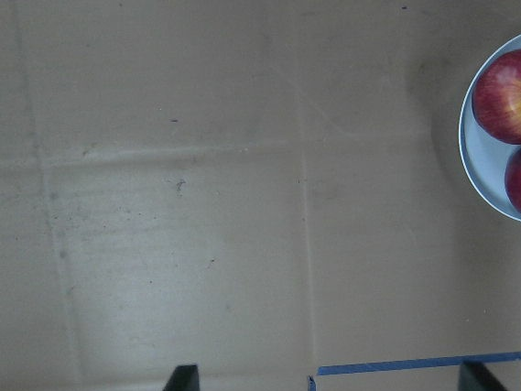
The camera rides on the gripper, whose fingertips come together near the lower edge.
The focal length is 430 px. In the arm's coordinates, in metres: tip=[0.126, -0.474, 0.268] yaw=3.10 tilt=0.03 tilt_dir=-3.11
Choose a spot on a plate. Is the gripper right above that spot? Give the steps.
Plate: pixel (485, 155)
Spot straight below the gripper: (302, 251)
Offset right in the picture: about 0.177 m
Offset up in the picture: about 0.090 m
Picture right, in the arm's axes = (cos(yaw), sin(yaw)) = (cos(3.10), sin(3.10)) = (-0.999, 0.042)
Picture up, in the arm's axes = (-sin(yaw), cos(yaw)) = (-0.042, -0.999)
Move = offset right * picture right + offset up * picture up = 0.177 * (-0.999, 0.042) + 0.090 * (-0.042, -0.999) = (-0.181, -0.082) m
Goal = tip + move = (0.126, -0.474) + (-0.181, -0.082) = (-0.055, -0.556) m
Distance to move = sqrt((-0.181)^2 + (-0.082)^2) = 0.199 m
Lined up (within 0.02 m)? 0.199 >= 0.02, so no
